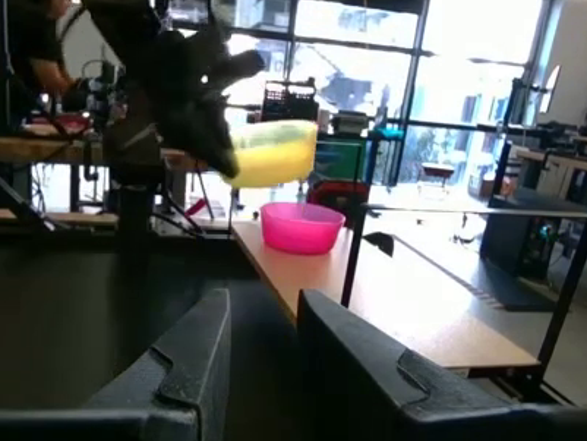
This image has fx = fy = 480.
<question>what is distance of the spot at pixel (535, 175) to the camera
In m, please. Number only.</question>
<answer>3.562</answer>
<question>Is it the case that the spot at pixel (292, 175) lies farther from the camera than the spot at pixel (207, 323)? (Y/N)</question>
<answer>Y</answer>
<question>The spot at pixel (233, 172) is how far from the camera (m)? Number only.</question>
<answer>0.470</answer>
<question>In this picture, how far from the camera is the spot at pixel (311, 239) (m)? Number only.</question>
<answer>0.662</answer>
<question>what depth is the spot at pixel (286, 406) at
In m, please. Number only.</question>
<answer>0.383</answer>
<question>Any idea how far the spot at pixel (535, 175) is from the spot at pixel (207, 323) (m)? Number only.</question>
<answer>3.872</answer>
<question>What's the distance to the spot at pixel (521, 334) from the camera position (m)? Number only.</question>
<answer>2.682</answer>
